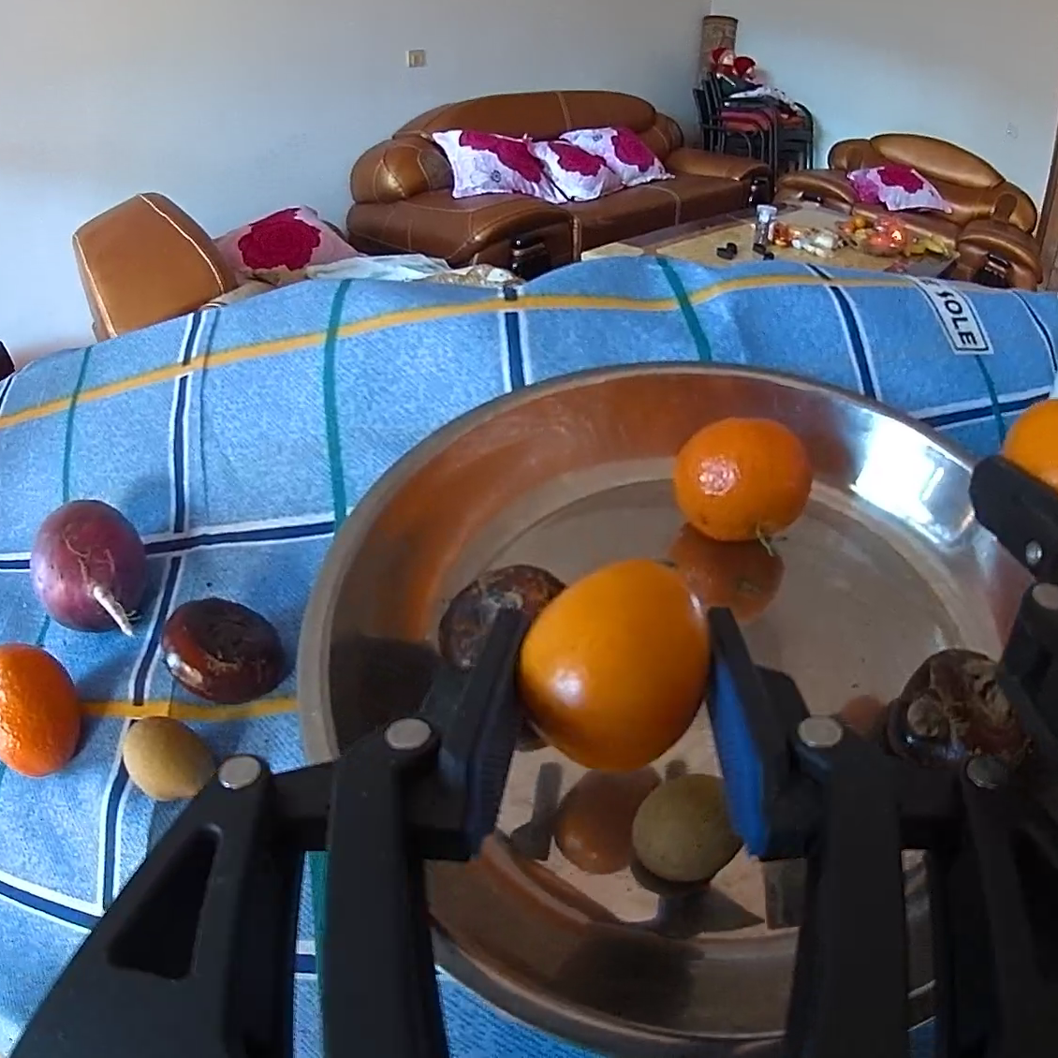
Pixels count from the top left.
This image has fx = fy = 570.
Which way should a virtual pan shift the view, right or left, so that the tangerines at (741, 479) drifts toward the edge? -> left
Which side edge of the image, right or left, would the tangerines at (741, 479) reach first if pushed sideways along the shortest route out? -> right
